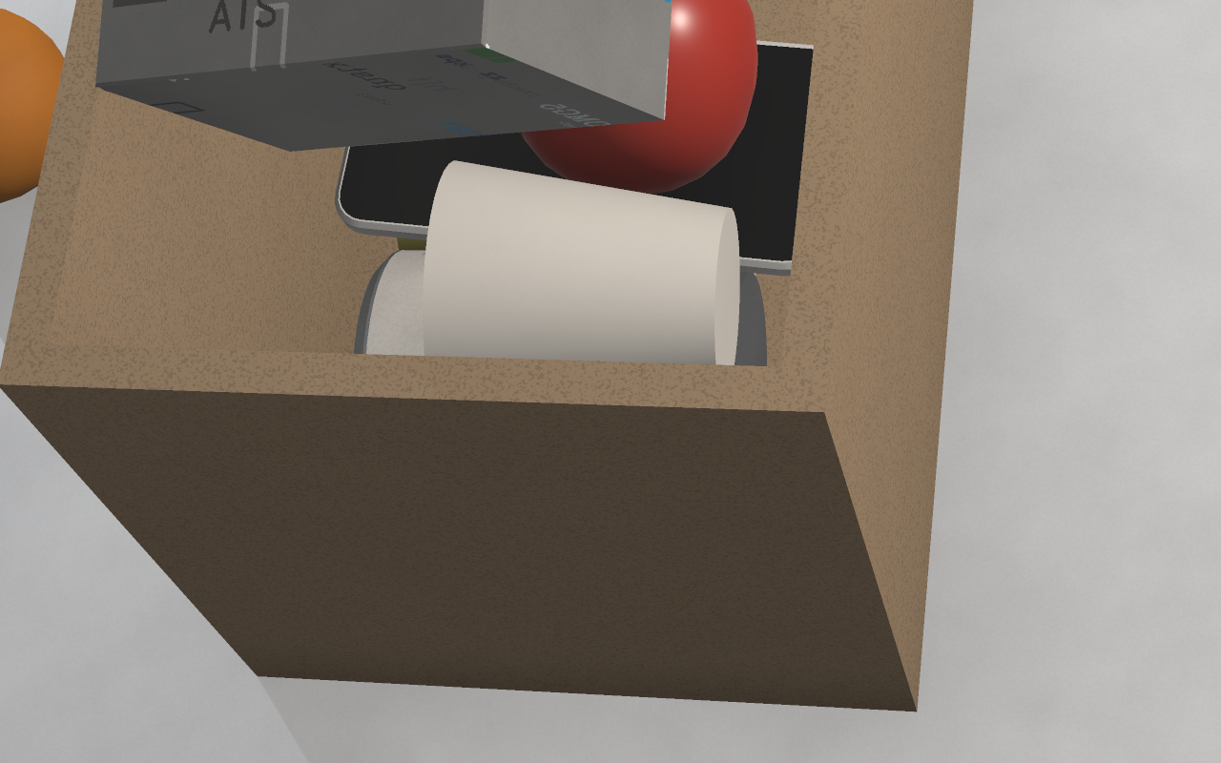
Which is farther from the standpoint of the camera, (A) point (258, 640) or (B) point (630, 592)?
(A) point (258, 640)

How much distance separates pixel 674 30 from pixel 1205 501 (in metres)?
0.22

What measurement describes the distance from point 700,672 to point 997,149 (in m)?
0.20

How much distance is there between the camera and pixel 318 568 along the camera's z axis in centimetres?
85.3

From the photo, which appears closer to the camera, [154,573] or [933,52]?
[933,52]

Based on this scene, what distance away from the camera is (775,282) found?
0.97 m

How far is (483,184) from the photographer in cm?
84.3

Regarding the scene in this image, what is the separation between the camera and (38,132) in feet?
3.28

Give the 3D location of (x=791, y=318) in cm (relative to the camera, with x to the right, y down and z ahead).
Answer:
(4.1, -1.5, 72.2)

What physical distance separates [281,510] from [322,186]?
17.7cm

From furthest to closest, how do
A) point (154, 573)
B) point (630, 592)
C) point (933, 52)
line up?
point (154, 573) > point (933, 52) > point (630, 592)

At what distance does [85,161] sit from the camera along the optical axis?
0.78 meters

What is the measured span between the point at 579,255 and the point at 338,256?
171mm

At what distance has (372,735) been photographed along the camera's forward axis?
937mm

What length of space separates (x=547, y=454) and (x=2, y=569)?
0.949 feet

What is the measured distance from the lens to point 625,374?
72.4 centimetres

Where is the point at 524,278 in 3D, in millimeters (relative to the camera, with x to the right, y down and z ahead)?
(-23, -27, 827)

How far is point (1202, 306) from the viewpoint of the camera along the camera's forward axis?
94.4 cm

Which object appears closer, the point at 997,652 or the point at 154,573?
the point at 997,652

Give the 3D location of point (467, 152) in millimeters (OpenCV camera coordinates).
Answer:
(-42, -67, 920)

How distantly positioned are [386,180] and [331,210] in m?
0.06

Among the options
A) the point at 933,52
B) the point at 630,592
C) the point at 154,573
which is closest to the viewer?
the point at 630,592

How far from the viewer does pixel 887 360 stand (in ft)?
2.69
